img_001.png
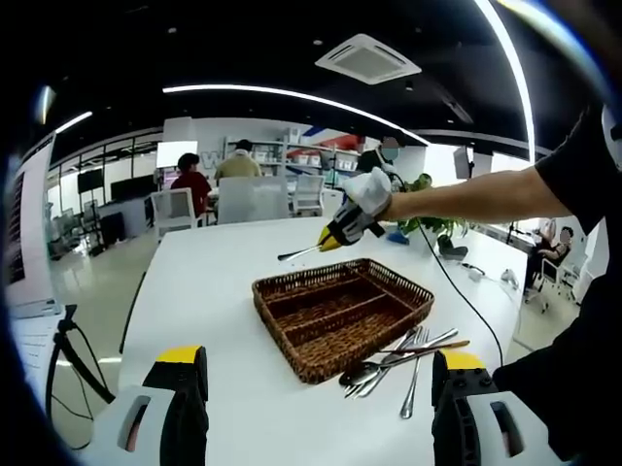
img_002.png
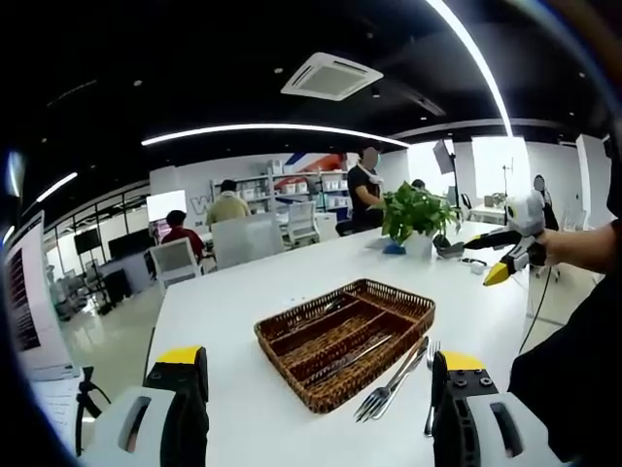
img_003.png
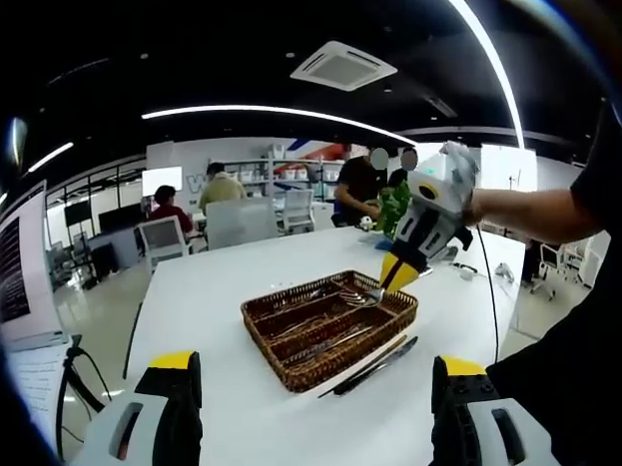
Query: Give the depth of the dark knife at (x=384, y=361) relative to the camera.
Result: 32.2 cm.
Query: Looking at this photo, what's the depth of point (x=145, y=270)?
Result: 287.5 cm.
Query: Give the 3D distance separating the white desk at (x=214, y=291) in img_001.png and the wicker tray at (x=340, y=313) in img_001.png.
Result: 31.5 cm.
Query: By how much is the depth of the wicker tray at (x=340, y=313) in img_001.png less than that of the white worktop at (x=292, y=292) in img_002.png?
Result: 31.7 cm.
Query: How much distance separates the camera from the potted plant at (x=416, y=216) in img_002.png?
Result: 76.1 cm.
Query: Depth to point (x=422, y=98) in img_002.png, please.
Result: 243.1 cm.
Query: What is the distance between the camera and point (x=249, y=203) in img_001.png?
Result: 121.8 cm.
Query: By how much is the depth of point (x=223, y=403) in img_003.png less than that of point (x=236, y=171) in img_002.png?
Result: 390.2 cm.
